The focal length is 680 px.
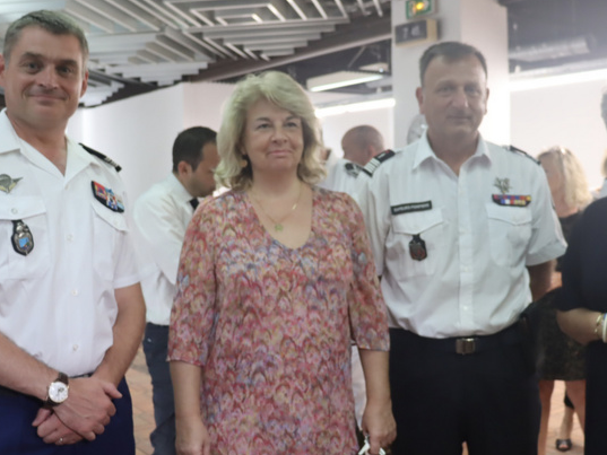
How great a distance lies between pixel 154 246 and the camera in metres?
2.74

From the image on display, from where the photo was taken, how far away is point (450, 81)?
2.09m

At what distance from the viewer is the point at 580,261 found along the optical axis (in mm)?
1946

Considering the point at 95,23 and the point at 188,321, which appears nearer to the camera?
the point at 188,321

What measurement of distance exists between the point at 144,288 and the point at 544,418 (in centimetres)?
234

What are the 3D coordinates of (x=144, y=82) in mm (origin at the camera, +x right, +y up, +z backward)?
(-2369, 2157, -10217)

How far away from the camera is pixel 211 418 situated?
1695 mm

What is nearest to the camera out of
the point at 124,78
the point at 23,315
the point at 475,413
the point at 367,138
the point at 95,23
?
the point at 23,315

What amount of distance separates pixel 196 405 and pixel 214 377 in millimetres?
80

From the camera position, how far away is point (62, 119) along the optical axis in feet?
5.55

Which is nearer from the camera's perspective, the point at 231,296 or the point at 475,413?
the point at 231,296

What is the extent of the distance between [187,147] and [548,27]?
4409 millimetres

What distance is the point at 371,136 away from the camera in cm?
437

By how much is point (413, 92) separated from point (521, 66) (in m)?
2.59

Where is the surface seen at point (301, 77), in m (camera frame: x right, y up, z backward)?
(-0.03, 2.13, -9.59)

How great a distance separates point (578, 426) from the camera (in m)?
4.54

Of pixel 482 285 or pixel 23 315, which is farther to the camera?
pixel 482 285

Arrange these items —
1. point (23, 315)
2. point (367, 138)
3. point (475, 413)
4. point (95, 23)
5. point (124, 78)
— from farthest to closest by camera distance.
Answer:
point (124, 78)
point (95, 23)
point (367, 138)
point (475, 413)
point (23, 315)

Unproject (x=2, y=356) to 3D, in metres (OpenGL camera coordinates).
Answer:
(-0.64, -0.27, -1.48)

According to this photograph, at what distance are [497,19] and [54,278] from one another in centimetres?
479

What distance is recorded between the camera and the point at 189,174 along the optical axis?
294cm

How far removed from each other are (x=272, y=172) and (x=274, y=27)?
518cm

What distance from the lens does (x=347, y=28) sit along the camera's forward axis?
22.0 ft
